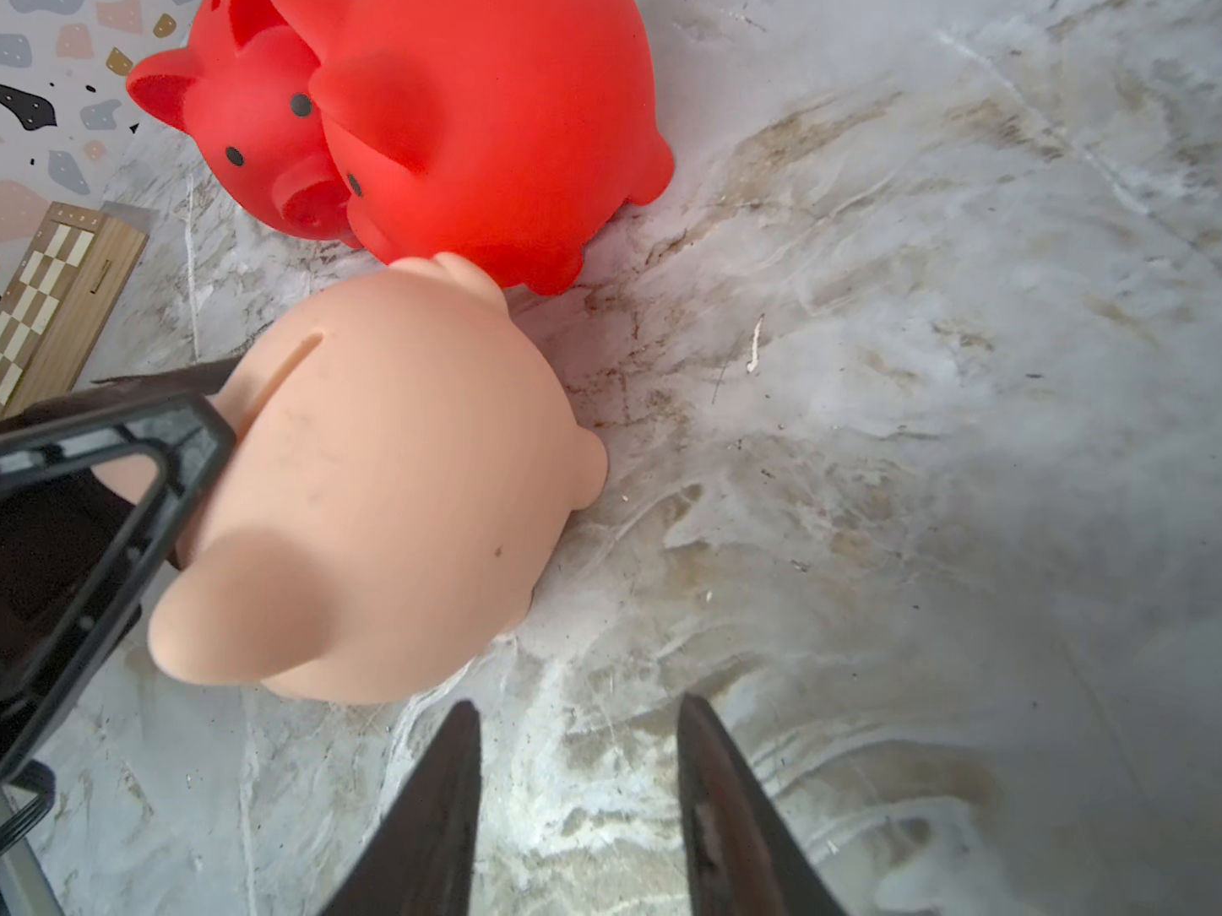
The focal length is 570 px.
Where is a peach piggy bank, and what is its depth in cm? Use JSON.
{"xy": [414, 467], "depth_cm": 12.5}
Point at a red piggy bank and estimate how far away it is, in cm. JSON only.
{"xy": [481, 84], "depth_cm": 16.0}
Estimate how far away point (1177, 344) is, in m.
0.139
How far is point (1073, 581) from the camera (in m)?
0.135
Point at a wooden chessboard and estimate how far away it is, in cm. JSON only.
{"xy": [25, 365], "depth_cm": 40.2}
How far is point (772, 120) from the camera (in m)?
0.212
